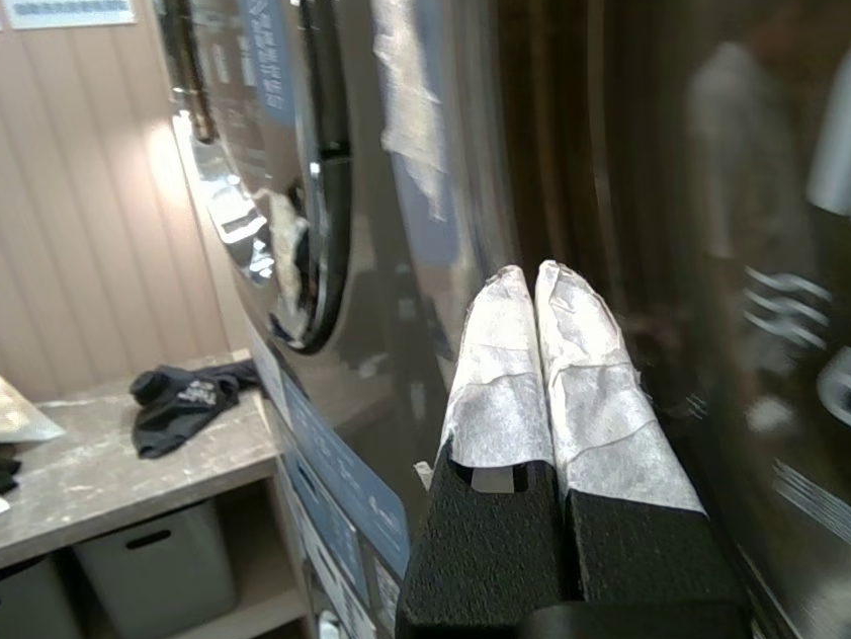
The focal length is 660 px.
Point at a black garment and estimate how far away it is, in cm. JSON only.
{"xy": [183, 402], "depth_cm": 125.3}
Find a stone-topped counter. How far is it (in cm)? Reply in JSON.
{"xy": [91, 484], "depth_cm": 114.1}
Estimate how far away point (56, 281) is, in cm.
132.3
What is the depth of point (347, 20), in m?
0.345
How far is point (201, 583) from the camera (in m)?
1.293
